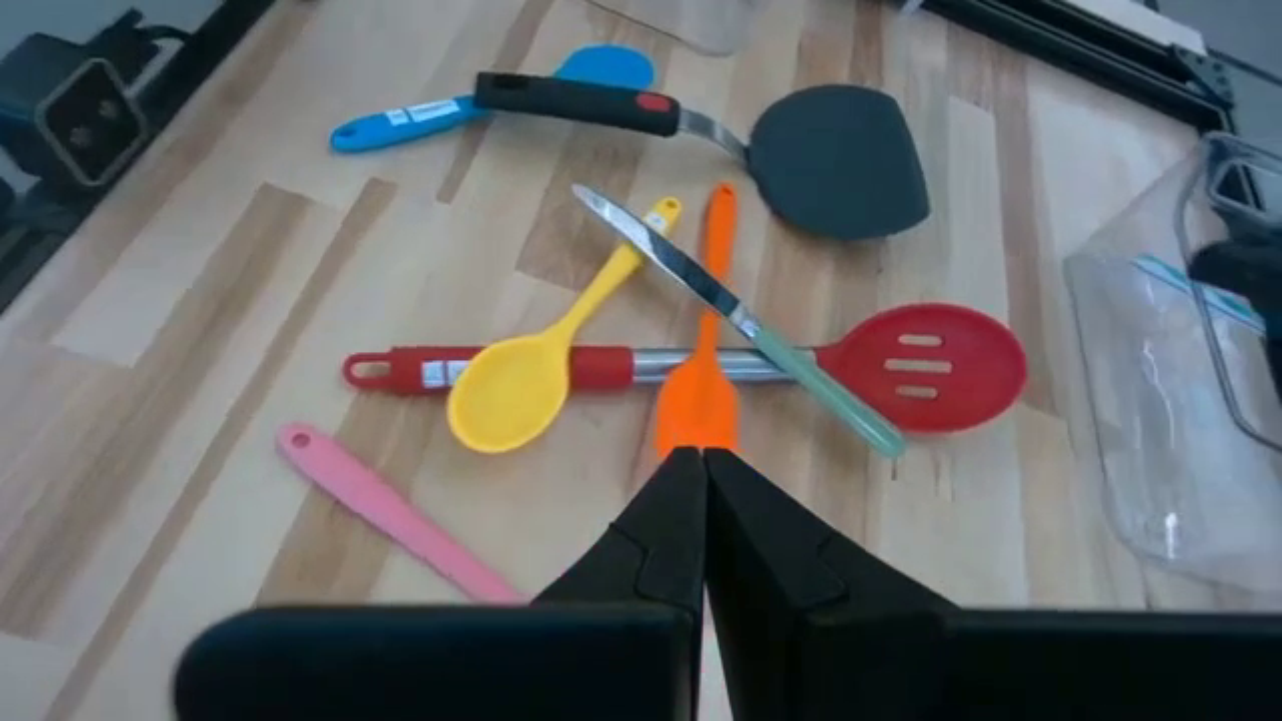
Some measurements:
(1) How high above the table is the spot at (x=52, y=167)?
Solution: 24 mm
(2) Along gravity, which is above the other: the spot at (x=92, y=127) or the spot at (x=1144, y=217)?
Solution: the spot at (x=1144, y=217)
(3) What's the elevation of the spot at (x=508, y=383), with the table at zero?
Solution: 31 mm
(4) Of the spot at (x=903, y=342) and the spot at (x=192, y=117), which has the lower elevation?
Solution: the spot at (x=192, y=117)
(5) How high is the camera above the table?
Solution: 294 mm
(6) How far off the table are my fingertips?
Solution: 195 mm
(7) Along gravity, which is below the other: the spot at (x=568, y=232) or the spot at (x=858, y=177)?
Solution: the spot at (x=568, y=232)
